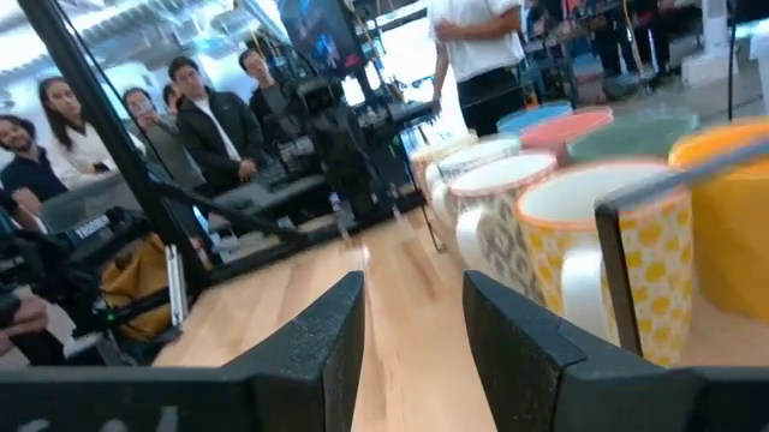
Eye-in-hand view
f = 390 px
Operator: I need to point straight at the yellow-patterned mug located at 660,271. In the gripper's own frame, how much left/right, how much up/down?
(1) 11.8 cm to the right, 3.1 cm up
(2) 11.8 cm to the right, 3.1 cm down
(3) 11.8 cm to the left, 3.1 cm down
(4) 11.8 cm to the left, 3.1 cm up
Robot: 2
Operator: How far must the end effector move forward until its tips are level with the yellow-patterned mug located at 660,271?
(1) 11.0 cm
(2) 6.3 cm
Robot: 2
